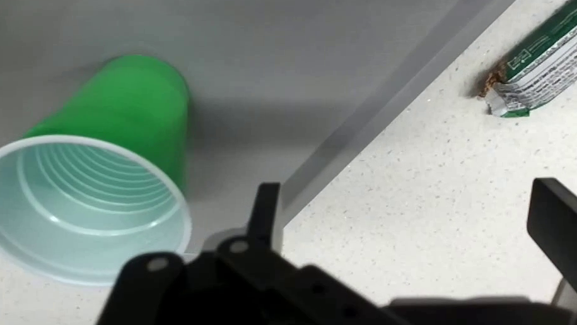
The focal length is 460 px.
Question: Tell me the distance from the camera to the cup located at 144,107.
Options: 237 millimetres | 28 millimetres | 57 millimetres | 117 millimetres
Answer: 237 millimetres

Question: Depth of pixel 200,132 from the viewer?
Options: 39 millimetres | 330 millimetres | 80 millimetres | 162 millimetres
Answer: 330 millimetres

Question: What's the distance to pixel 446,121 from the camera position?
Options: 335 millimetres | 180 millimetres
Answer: 335 millimetres

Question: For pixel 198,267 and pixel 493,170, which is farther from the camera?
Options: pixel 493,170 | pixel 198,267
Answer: pixel 493,170

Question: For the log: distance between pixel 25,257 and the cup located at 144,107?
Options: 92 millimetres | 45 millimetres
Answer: 92 millimetres

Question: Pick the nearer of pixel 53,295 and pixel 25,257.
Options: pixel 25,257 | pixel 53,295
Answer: pixel 25,257

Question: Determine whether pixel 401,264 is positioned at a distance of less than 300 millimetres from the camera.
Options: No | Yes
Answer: No

